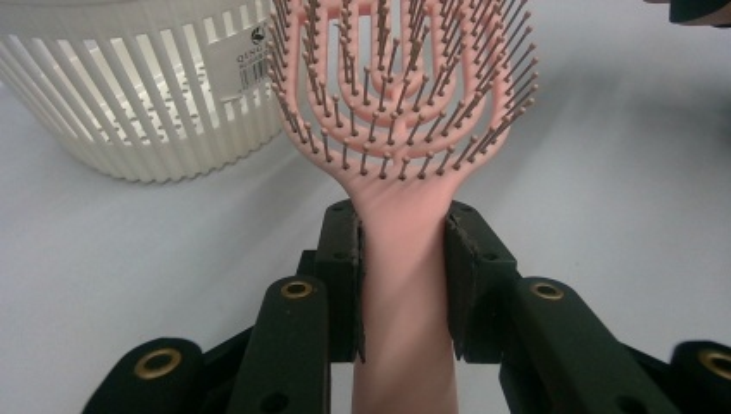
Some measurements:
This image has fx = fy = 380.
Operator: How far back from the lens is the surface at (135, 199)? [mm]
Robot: 191
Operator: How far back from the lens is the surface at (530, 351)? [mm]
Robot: 61
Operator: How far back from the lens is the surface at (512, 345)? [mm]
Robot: 72
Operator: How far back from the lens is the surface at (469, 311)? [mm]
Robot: 76
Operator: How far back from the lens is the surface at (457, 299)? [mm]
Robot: 81
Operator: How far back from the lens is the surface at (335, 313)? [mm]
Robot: 77
